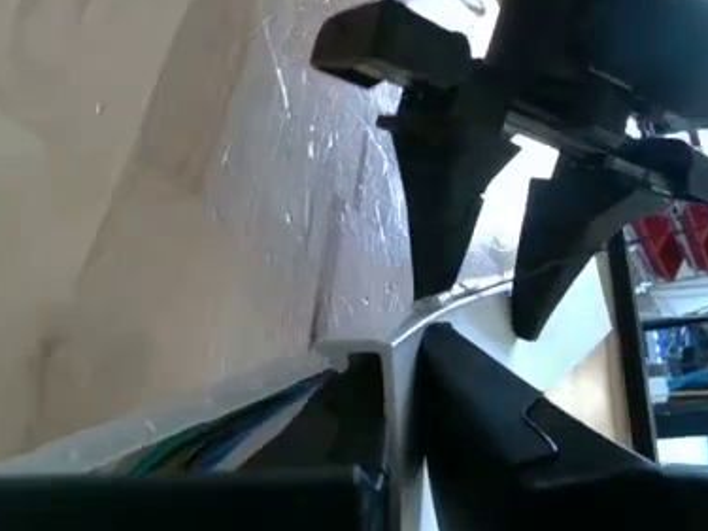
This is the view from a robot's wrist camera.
Query: Tell me which of point (x=435, y=150) and the thin white wall near (x=399, y=342) is more distant from the lens.
Result: Point (x=435, y=150) is further.
Query: Which is the far one, point (x=187, y=110) or point (x=397, y=193)?
Result: Point (x=397, y=193) is further.
Query: How far away does point (x=114, y=288) sit from the point where this was shot? No need to be exact.
Result: Looks like 18 centimeters.
Query: What's the distance from my viewpoint to point (x=89, y=397)? No need to be exact.
Result: Around 17 centimeters.
Query: Find the distance between point (x=202, y=84) and the thin white wall near (x=399, y=342). No need to be exact.
Result: Somewhere around 18 centimeters.
Query: Estimate the distance from the camera to point (x=437, y=197). No need to be exact.
Result: Around 23 centimeters.
Query: What's the z-distance of point (x=202, y=84) from the camera? No need to be exact.
Result: Somewhere near 24 centimeters.
Query: Length of the straight line joining point (x=114, y=288) and point (x=397, y=193)? No need to be exact.
Result: roughly 21 centimeters
